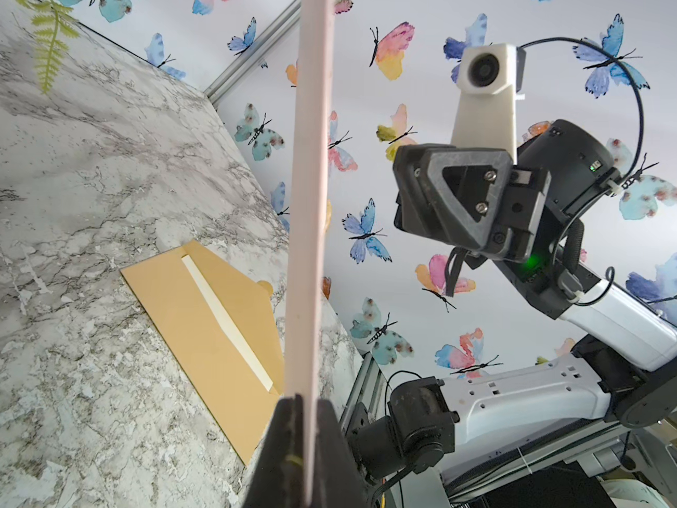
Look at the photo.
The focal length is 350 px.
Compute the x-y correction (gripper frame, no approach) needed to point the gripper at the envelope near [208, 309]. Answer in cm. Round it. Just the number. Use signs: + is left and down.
+11, +20

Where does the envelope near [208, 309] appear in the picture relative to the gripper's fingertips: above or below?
above

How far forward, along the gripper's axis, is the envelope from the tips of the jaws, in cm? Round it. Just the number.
27

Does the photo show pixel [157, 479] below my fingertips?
yes

